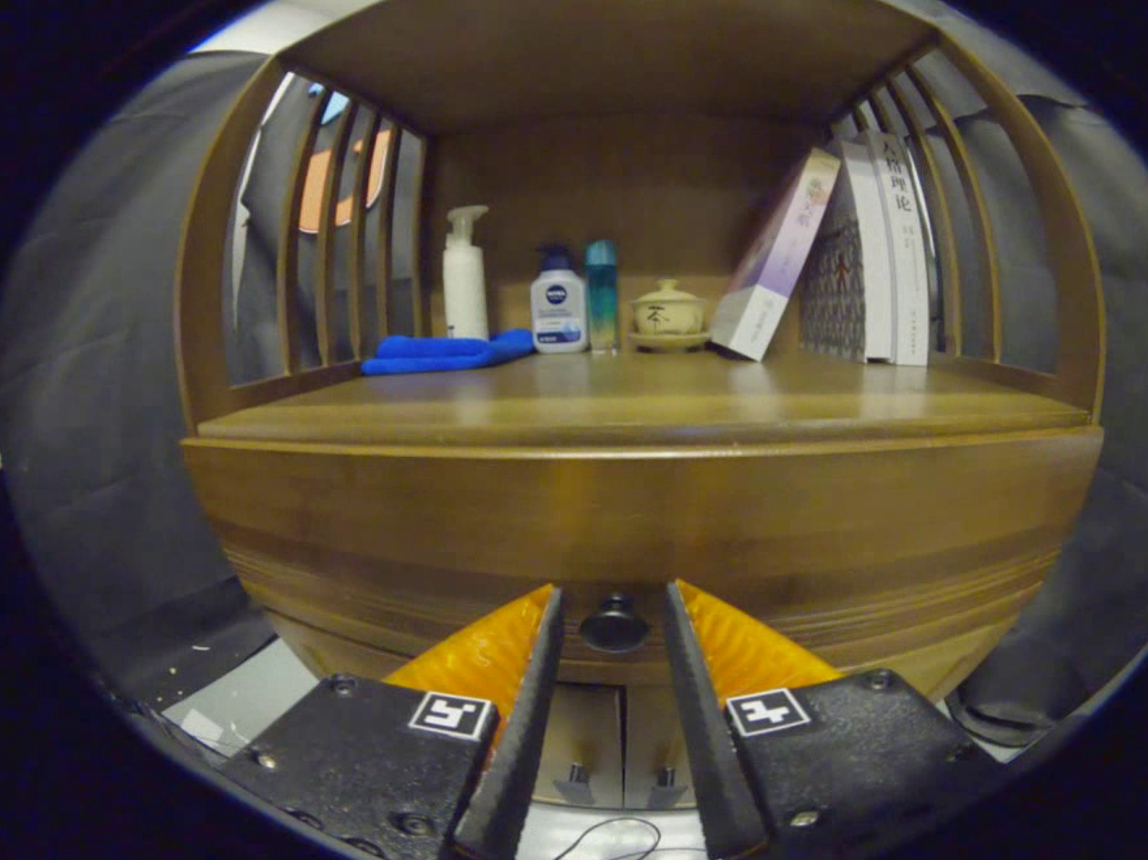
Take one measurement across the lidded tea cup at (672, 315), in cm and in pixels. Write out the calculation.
Real size ≈ 7.3 cm
Opposite edges: (632, 315), (705, 315)
Apparent size = 705 - 632 = 73 px
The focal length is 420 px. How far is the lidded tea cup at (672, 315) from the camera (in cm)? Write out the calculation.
Depth = focal length · real size / apparent size = 420 · 7.3 / 73 = 42.0 cm
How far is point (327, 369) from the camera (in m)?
0.30
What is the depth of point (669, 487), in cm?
13.2
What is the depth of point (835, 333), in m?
0.35
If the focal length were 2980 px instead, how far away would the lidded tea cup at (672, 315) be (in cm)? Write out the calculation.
Depth = focal length · real size / apparent size = 2980 · 7.3 / 73 = 298.0 cm
